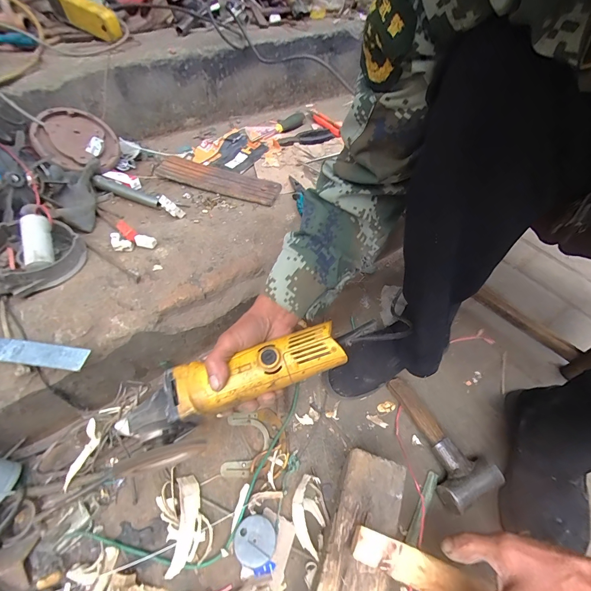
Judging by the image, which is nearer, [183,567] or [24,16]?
[183,567]

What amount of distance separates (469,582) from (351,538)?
12.9cm

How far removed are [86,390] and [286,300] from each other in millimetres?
342

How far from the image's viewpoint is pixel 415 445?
499 millimetres

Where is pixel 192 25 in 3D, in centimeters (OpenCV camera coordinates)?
(-28.0, -73.4, 82.9)

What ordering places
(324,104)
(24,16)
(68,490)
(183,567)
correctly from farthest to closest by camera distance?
(324,104) → (24,16) → (68,490) → (183,567)

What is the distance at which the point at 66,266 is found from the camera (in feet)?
1.550

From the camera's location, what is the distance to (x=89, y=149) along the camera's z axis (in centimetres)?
63.4

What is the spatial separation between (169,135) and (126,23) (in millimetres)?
318

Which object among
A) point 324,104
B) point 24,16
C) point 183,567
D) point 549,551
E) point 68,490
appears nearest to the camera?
point 549,551

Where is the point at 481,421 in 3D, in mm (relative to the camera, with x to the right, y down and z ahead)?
(318, 215, 522)

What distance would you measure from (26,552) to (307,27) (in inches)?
50.97

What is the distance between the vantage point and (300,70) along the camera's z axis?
35.24 inches

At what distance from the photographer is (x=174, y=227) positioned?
0.575m

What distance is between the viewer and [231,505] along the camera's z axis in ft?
1.425

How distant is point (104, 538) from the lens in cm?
39.9

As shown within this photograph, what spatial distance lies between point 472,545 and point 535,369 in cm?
44.3

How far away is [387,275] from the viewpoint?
0.784 m

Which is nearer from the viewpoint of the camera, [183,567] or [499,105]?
[499,105]

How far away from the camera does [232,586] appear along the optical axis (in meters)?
0.381

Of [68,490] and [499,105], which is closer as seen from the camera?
[499,105]

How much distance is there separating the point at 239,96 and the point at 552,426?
98.8cm

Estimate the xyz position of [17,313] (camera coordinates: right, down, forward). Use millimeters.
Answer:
(-396, 25, 434)
